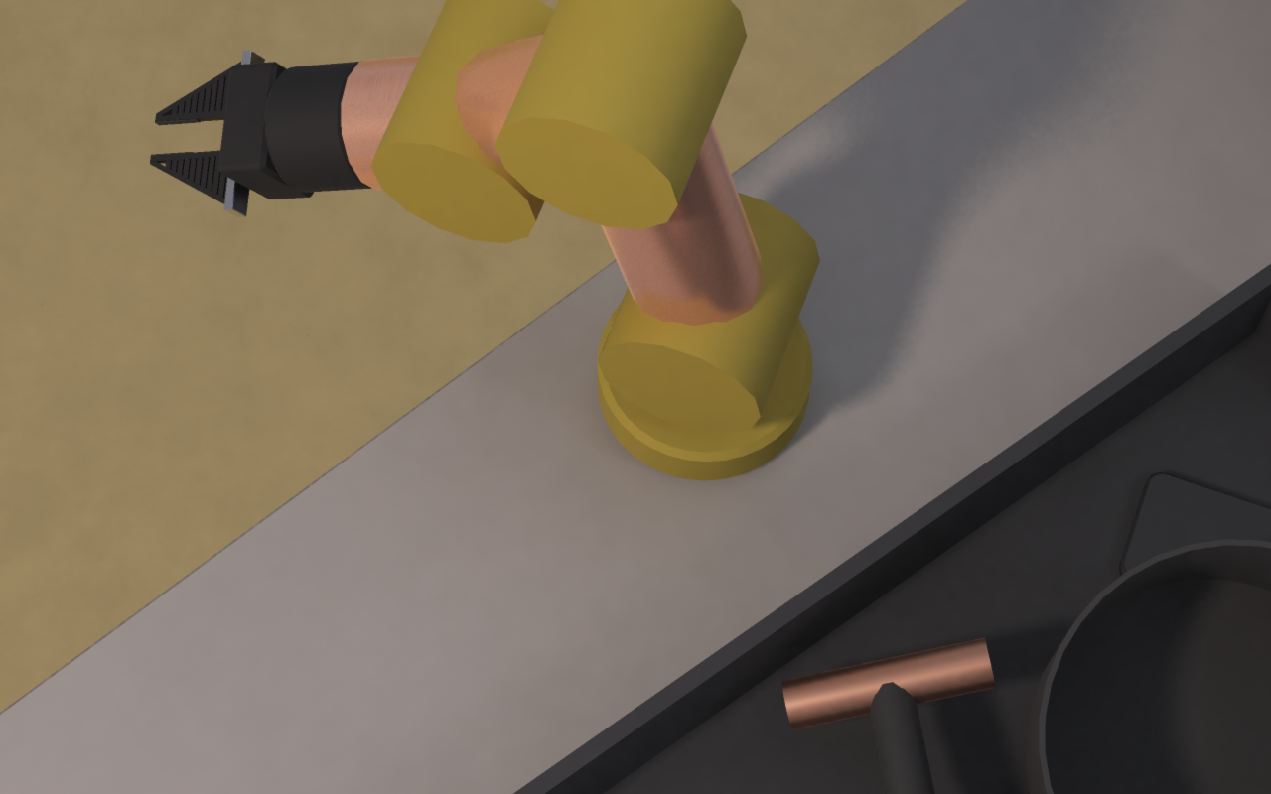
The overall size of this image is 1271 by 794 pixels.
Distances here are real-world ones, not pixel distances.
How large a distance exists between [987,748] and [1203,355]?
0.264m

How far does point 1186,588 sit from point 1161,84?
0.363 m

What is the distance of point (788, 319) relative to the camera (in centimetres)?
158.1

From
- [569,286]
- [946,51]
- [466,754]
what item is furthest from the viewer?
[569,286]

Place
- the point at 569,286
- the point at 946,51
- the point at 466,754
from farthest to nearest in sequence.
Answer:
the point at 569,286
the point at 946,51
the point at 466,754

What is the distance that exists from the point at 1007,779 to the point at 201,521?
1064 millimetres

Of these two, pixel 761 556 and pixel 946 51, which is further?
pixel 946 51

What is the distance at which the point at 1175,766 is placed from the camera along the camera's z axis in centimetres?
154.5

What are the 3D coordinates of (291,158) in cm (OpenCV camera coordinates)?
(-18.6, -12.9, 158.3)

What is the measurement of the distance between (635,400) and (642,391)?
0.051 feet

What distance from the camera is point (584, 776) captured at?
5.011 feet

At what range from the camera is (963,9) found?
5.896 feet

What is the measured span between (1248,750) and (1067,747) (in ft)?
0.312

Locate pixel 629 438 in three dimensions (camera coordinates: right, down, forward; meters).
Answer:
(-0.004, 0.023, 1.647)

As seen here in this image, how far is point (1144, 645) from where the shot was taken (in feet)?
5.111

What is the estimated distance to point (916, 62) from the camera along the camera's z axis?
1.781 meters

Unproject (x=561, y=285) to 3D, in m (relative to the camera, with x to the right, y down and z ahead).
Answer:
(-0.065, -0.099, 2.578)

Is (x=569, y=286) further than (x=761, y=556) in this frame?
Yes

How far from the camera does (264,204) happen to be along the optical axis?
260.8 centimetres

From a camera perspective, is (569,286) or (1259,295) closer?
(1259,295)

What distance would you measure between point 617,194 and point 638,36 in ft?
0.256

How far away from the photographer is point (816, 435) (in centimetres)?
167.4

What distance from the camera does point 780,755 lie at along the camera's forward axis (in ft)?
5.216
